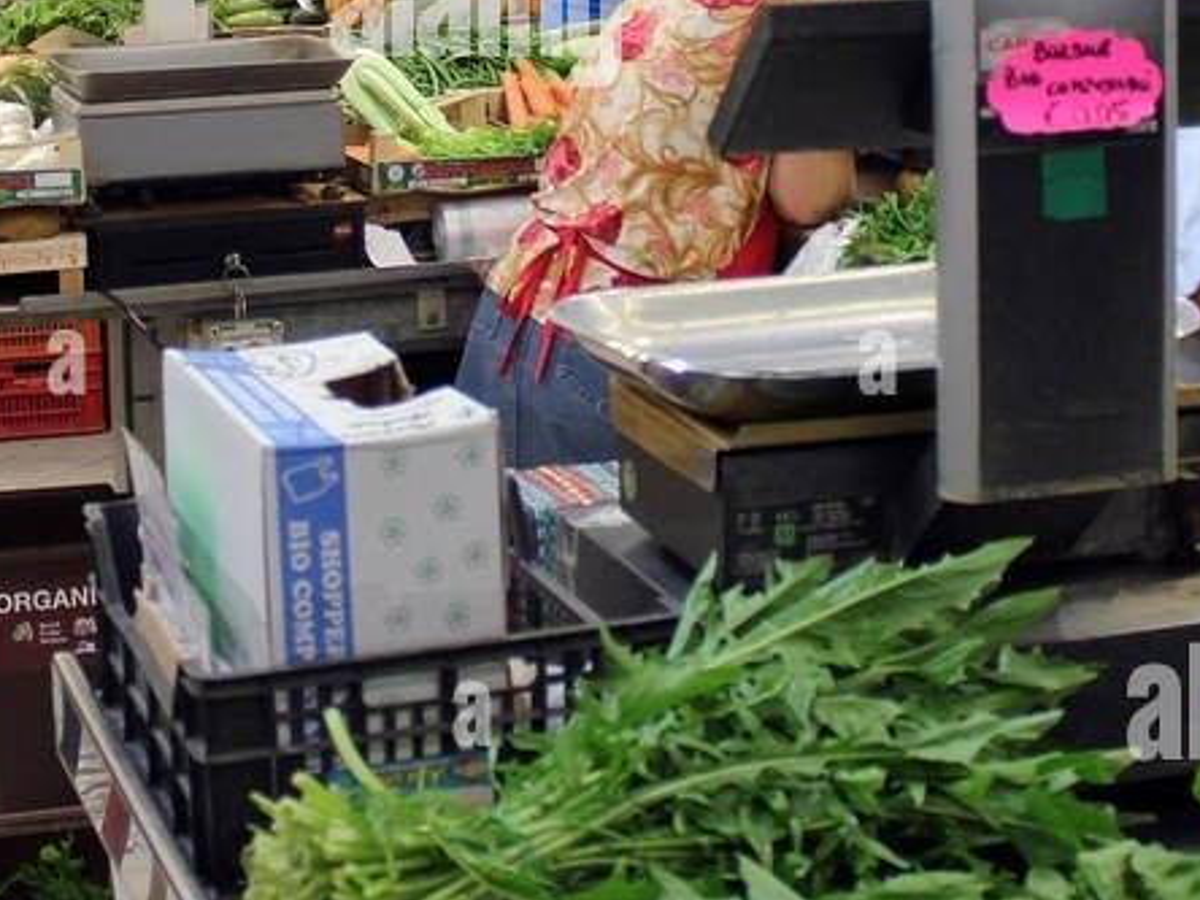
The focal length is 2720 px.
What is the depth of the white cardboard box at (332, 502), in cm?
230.5
